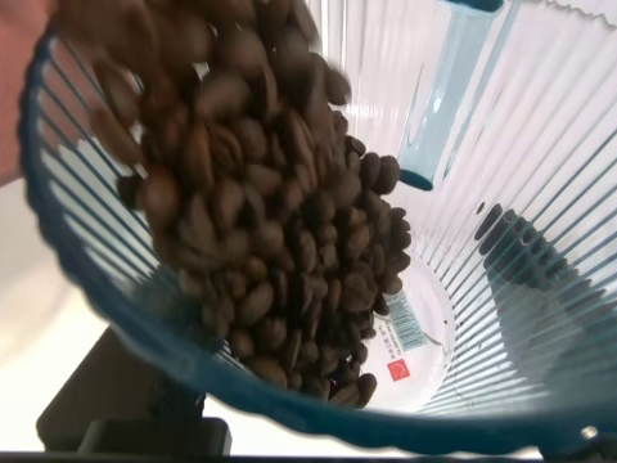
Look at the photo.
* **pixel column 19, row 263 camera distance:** 18.0 cm
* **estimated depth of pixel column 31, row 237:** 18.1 cm
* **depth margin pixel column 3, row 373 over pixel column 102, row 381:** 11.8 cm
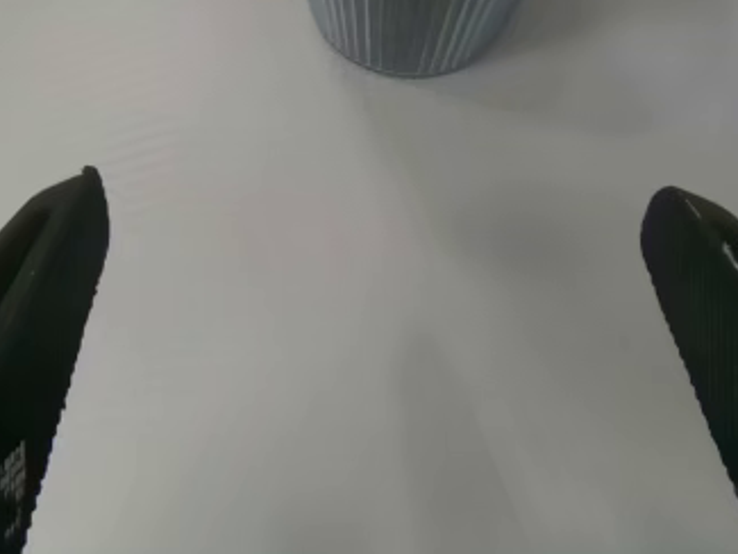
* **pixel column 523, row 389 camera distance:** 23.5 cm
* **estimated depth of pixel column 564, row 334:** 23.7 cm
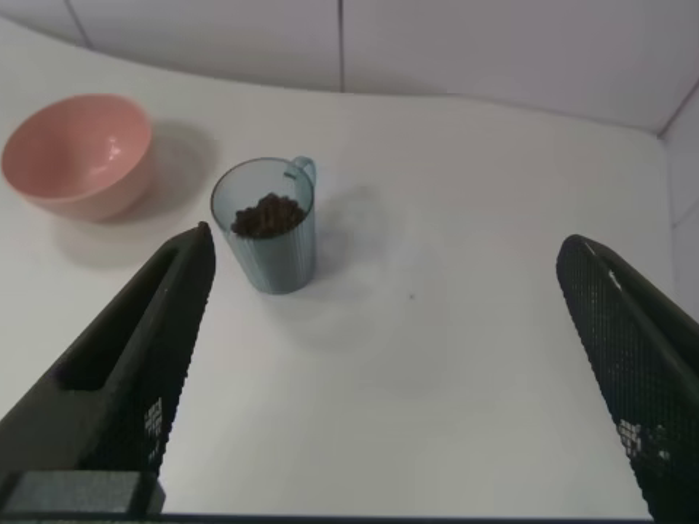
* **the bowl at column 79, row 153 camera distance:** 52.4 cm
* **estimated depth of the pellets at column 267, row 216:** 42.0 cm
